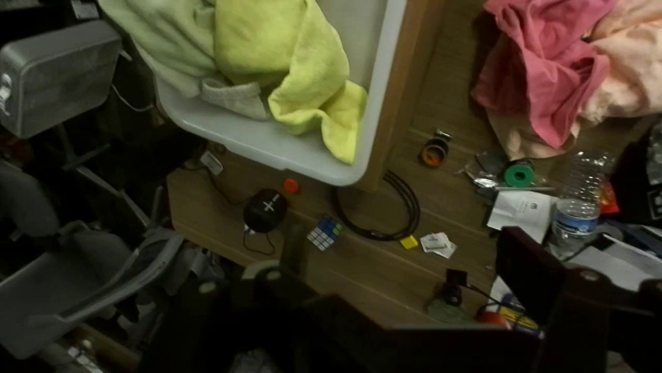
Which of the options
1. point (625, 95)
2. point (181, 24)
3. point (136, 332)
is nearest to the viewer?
point (181, 24)

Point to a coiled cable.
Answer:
(414, 207)

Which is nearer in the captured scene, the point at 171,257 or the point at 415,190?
the point at 415,190

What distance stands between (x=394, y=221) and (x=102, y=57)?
1.735 metres

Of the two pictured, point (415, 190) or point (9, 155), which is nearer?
point (415, 190)

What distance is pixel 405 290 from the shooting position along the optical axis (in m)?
0.999

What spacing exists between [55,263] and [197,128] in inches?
79.91

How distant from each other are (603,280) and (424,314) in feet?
3.180

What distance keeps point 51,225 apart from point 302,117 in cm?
234.2

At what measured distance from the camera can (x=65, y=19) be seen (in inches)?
76.45

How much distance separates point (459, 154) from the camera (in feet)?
2.394

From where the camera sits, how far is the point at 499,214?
2.422 ft

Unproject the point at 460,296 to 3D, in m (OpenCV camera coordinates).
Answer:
(0.293, 0.247, 0.870)

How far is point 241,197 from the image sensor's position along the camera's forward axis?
1049mm

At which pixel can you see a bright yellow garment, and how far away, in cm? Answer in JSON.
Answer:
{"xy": [258, 36], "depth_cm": 38.9}

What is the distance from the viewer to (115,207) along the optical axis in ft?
8.599

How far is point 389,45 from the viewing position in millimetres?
321

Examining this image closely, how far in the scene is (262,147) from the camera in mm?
445

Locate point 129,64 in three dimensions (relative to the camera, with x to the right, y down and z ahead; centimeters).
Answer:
(-105.5, -64.3, 196.7)
